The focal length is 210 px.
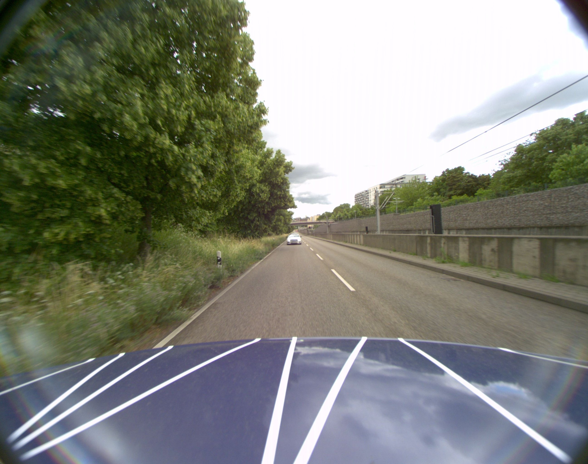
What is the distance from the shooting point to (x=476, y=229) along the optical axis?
16.9m

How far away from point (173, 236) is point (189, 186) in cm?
711

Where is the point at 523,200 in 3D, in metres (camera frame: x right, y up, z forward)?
(15.40, 2.30, 13.92)

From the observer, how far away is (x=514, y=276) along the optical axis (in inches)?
217

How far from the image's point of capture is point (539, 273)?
494 centimetres

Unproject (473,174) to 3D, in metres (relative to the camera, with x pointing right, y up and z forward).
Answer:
(37.41, 12.54, 43.38)

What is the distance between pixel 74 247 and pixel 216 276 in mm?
2941

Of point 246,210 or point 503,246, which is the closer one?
point 503,246

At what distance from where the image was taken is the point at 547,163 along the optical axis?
73.5 ft

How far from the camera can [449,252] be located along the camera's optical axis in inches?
307

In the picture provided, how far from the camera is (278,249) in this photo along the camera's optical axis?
827 inches

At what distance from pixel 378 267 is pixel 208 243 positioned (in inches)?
351

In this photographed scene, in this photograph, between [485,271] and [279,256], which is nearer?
[485,271]

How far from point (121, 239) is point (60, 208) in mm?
1585

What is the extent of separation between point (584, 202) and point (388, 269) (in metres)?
12.0

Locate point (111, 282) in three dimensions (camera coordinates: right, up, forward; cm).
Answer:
(-371, -96, 416)

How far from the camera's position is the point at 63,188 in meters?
3.61

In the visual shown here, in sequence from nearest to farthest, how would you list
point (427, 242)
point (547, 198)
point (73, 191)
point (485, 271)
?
point (73, 191)
point (485, 271)
point (427, 242)
point (547, 198)

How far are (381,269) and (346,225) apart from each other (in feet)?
183

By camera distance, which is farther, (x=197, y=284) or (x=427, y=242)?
(x=427, y=242)

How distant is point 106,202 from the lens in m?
4.38

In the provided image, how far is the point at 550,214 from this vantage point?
40.6 ft

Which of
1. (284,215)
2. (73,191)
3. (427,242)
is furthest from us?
(284,215)
